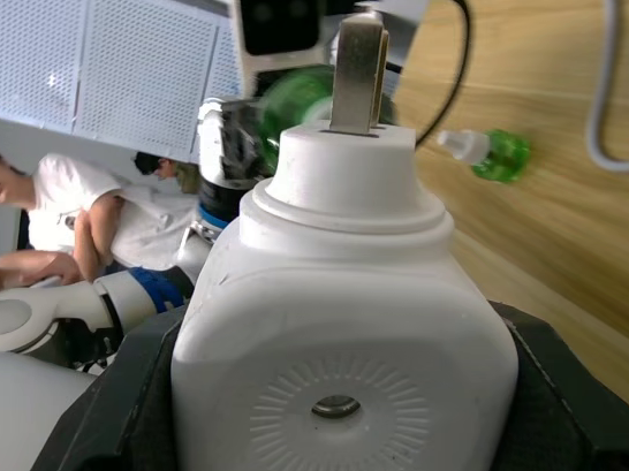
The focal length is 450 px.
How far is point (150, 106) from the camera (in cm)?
136.9
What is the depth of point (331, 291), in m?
0.065
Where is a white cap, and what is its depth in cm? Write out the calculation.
Pixel: (469, 146)
Edges: (446, 147), (490, 147)
Size in pixels = 490 - 446 = 44 px
Actual size ≈ 3.9 cm
Depth = focal length × actual size / size in pixels = 450 × 3.9 / 44 = 39.9 cm
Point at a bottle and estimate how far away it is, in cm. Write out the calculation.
Pixel: (498, 154)
Edges: (483, 133), (483, 177)
Size in pixels = 177 - 133 = 44 px
Actual size ≈ 4.1 cm
Depth = focal length × actual size / size in pixels = 450 × 4.1 / 44 = 41.9 cm
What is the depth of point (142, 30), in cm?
126.3
